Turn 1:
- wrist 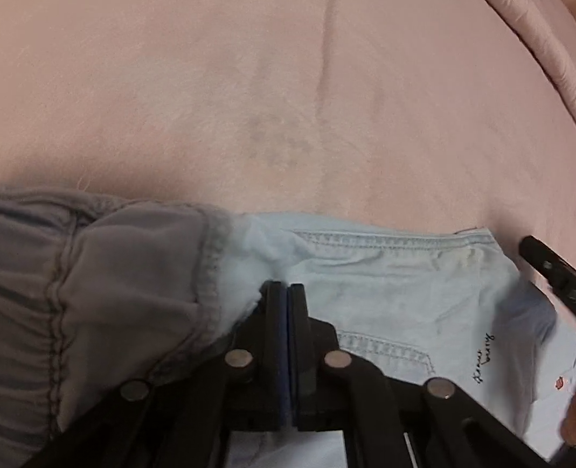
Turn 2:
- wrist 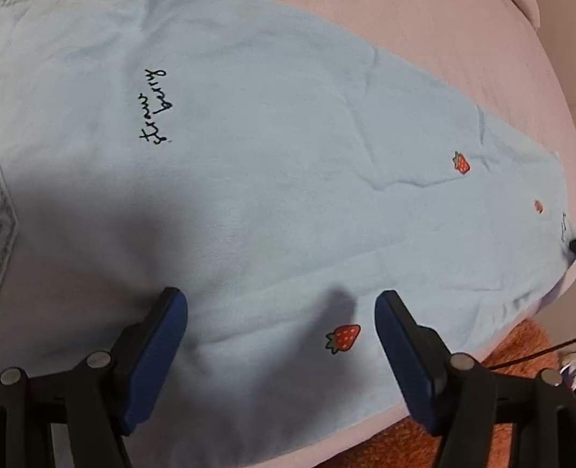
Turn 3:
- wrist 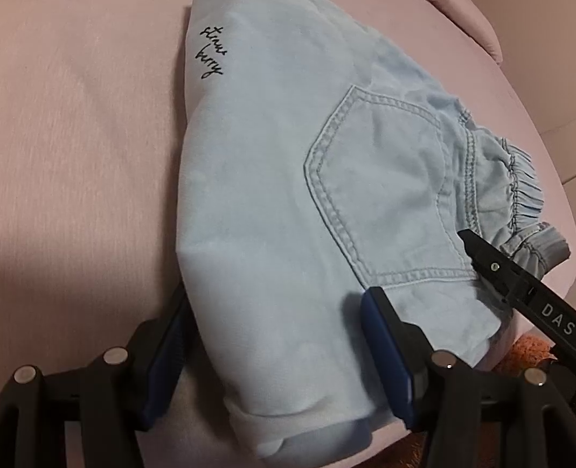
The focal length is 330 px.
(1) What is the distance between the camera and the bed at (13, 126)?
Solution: Approximately 0.086 m.
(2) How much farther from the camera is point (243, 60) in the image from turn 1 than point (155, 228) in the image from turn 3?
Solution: 0.023 m.
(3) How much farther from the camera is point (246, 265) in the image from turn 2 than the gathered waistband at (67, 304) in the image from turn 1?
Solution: 0.034 m.
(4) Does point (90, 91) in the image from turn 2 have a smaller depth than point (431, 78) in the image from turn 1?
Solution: Yes.
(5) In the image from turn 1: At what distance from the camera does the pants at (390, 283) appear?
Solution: Approximately 0.139 m.
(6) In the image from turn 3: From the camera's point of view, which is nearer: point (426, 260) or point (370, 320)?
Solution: Point (370, 320).
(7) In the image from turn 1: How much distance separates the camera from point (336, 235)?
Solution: Approximately 0.129 m.
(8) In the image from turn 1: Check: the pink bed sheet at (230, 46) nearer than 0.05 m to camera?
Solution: No.
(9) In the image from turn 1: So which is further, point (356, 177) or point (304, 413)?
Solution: Point (356, 177).
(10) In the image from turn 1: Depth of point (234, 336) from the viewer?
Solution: Approximately 0.091 m.
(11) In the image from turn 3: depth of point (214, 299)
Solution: Approximately 0.087 m.
